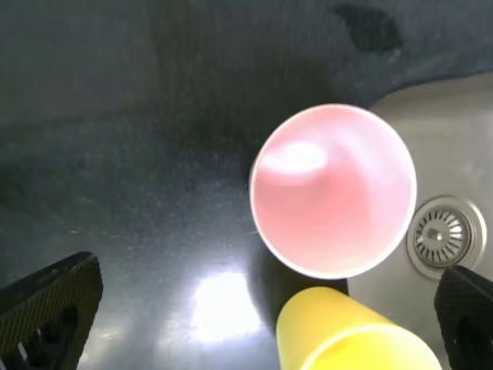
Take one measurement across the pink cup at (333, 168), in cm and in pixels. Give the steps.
Real size ≈ 7.5 cm
Opposite edges: (333, 104), (333, 278)
Apparent size = 278 − 104 = 174 px
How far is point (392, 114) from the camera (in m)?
0.44
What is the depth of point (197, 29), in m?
0.23
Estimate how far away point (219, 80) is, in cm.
23.2
